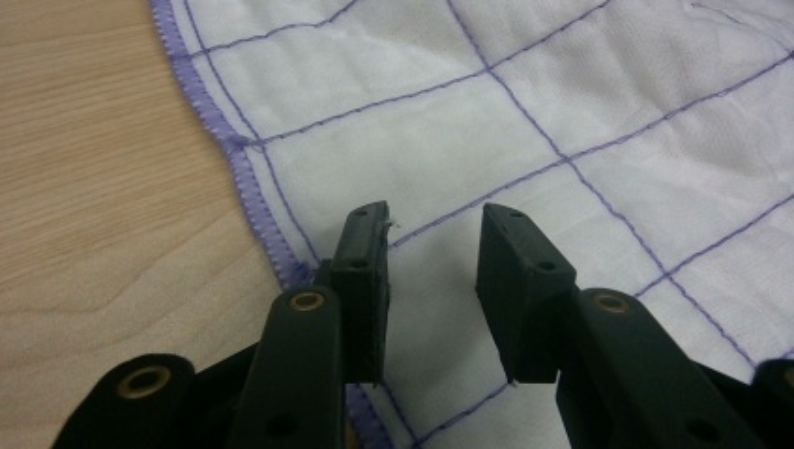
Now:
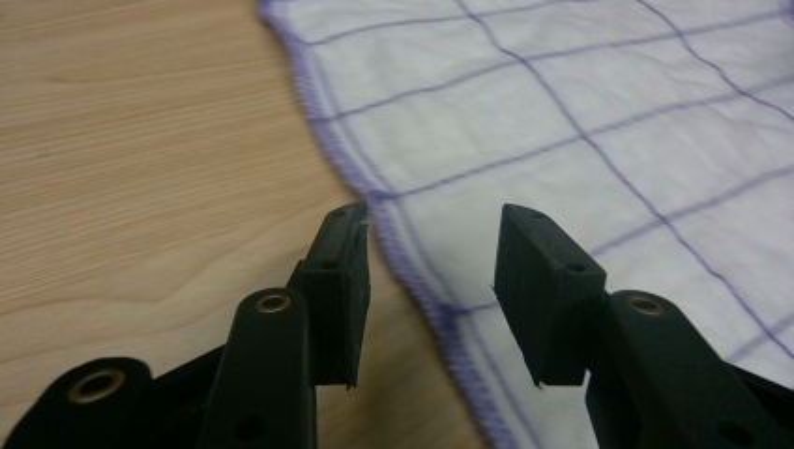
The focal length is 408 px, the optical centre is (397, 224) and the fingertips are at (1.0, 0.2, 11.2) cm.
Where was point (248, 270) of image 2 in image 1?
[201, 266]
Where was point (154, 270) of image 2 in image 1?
[88, 274]
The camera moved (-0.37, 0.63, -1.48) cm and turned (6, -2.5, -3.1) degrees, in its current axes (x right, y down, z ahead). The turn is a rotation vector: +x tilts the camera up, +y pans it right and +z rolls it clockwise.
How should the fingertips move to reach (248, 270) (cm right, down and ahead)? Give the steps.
Same point in image 1: (201, 266)
Lens distortion: small
Without the rotation = (201, 266) rotated by (-6, 2.5, 3.1) degrees = (217, 298)
Disparity in x = 217 - 248 = -31 px
Pixels from centre = 217 - 397 = -180 px
Depth = (focal length * move right - pixels from centre * move ahead) / disparity = (408 * (-0.37) - (-180) * (-1.48)) / (-31) = (-150.96 - 266.4) / (-31) = -417.36 / (-31) = 13.5 cm
Right of the camera = (x - centre x) * depth / focal length = (248 - 397) * 13.5 / 408 = -4.9 cm
Down from the camera = (y - centre y) * depth / focal length = (270 - 224) * 13.5 / 408 = 1.5 cm
From the fingertips = (right, down, depth) - fingertips = (-4.9, 1.5, 13.5) - (1.0, 0.2, 11.2) = (-5.9, 1.3, 2.3) cm
If I closed now, would that point be between the fingertips? no
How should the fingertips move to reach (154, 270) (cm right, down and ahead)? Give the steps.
Same point in image 1: (88, 274)
Lens distortion: small
Without the rotation = (88, 274) rotated by (-6, 2.5, 3.1) degrees = (107, 300)
Disparity in x = 107 - 154 = -47 px
Pixels from centre = 107 - 397 = -290 px
Depth = (focal length * move right - pixels from centre * move ahead) / disparity = (408 * (-0.37) - (-290) * (-1.48)) / (-47) = (-150.96 - 429.2) / (-47) = -580.16 / (-47) = 12.3 cm
Right of the camera = (x - centre x) * depth / focal length = (154 - 397) * 12.3 / 408 = -7.3 cm
Down from the camera = (y - centre y) * depth / focal length = (270 - 224) * 12.3 / 408 = 1.4 cm
From the fingertips = (right, down, depth) - fingertips = (-7.3, 1.4, 12.3) - (1.0, 0.2, 11.2) = (-8.3, 1.2, 1.1) cm
If I closed now, would that point be between the fingertips? no
